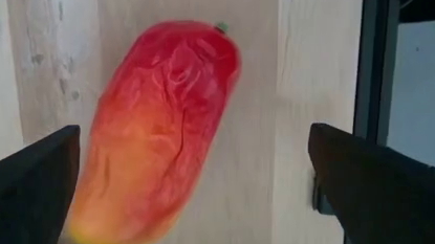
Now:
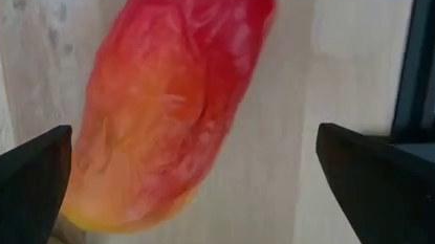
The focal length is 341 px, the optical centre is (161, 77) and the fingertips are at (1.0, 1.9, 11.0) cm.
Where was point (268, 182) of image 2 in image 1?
[245, 210]
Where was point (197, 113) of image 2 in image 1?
[176, 150]
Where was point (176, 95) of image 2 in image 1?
[160, 136]
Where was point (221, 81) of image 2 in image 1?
[196, 125]
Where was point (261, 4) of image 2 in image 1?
[225, 66]
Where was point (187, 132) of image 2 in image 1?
[168, 165]
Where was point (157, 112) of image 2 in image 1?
[145, 149]
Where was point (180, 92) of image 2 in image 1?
[163, 134]
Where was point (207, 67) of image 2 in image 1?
[183, 115]
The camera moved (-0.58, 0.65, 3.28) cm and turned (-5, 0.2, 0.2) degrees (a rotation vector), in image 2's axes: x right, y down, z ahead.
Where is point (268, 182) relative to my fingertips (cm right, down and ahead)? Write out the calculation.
Same point in image 1: (245, 210)
Lens distortion: small
Without the rotation = (245, 210) rotated by (5, -0.2, -0.2) degrees = (242, 176)
Parallax in x = 242 - 268 = -26 px
Pixels from centre = 242 - 161 = 81 px
Depth = (focal length * move right - pixels from centre * move ahead) / parallax = (341 * (-0.58) - 81 * 3.28) / (-26) = (-197.78 - 265.68) / (-26) = -463.46 / (-26) = 17.8 cm
Right of the camera = (x - centre x) * depth / focal length = (268 - 161) * 17.8 / 341 = 5.6 cm
Down from the camera = (y - centre y) * depth / focal length = (182 - 77) * 17.8 / 341 = 5.5 cm
From the fingertips = (right, down, depth) - fingertips = (5.6, 5.5, 17.8) - (1.0, 1.9, 11.0) = (4.6, 3.6, 6.8) cm
Would closing now pinch that exact spot? no
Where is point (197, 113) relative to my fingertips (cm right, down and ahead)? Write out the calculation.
Same point in image 1: (176, 150)
Lens distortion: small
Without the rotation = (176, 150) rotated by (5, -0.2, -0.2) degrees = (175, 119)
Parallax in x = 175 - 197 = -22 px
Pixels from centre = 175 - 161 = 14 px
Depth = (focal length * move right - pixels from centre * move ahead) / parallax = (341 * (-0.58) - 14 * 3.28) / (-22) = (-197.78 - 45.92) / (-22) = -243.7 / (-22) = 11.1 cm
Right of the camera = (x - centre x) * depth / focal length = (197 - 161) * 11.1 / 341 = 1.2 cm
Down from the camera = (y - centre y) * depth / focal length = (113 - 77) * 11.1 / 341 = 1.2 cm
From the fingertips = (right, down, depth) - fingertips = (1.2, 1.2, 11.1) - (1.0, 1.9, 11.0) = (0.2, -0.7, 0.1) cm
Would closing now pinch that exact spot? yes
